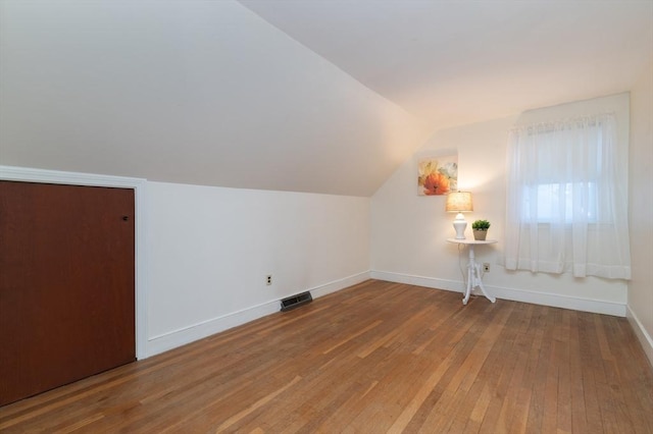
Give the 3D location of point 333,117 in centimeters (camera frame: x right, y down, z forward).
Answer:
(6, -97, 279)

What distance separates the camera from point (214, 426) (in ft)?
5.01

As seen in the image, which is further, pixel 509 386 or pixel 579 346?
pixel 579 346

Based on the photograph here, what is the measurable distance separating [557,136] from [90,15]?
4252 millimetres

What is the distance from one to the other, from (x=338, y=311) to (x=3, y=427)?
257cm

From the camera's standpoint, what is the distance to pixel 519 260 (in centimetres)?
357

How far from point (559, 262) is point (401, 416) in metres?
2.91

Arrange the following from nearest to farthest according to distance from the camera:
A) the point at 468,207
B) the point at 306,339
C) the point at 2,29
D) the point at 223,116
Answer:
the point at 2,29
the point at 223,116
the point at 306,339
the point at 468,207

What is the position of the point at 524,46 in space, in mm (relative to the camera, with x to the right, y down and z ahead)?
(1455, -1253, 2111)

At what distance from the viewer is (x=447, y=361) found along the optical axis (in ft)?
7.22

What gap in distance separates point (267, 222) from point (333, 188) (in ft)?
3.92

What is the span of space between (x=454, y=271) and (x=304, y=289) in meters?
2.15

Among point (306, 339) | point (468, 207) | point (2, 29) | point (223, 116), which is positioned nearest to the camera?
point (2, 29)

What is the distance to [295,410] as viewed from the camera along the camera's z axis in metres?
1.65

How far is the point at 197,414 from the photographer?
1625 millimetres

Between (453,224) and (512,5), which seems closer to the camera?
(512,5)

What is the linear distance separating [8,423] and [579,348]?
3.90 metres

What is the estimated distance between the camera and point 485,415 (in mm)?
1608

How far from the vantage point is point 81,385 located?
6.29 ft

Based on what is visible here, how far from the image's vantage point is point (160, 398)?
1759 mm

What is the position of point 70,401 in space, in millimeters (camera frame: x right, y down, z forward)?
(-1545, 1119, 1740)

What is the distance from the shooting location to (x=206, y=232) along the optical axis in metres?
2.65

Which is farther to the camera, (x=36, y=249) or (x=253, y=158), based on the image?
(x=253, y=158)
